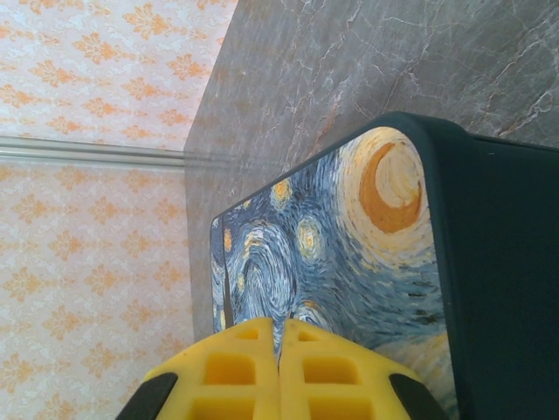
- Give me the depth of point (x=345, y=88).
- About 21.6 centimeters from the camera.
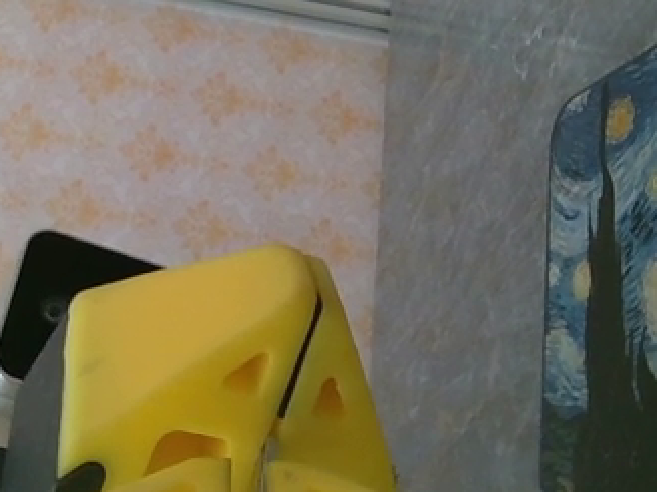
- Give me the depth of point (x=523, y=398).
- About 41.9 centimeters from the camera.
